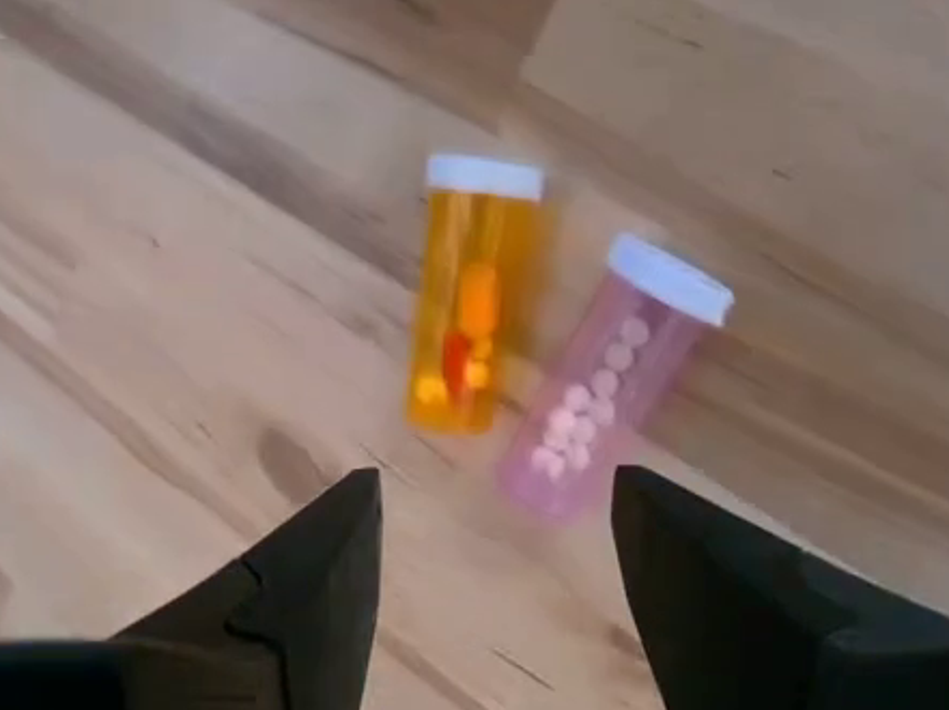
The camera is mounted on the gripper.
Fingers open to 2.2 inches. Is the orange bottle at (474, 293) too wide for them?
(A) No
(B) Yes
(A)
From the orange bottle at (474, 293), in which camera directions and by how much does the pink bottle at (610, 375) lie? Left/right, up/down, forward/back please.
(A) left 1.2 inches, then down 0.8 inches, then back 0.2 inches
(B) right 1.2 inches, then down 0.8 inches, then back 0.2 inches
(B)
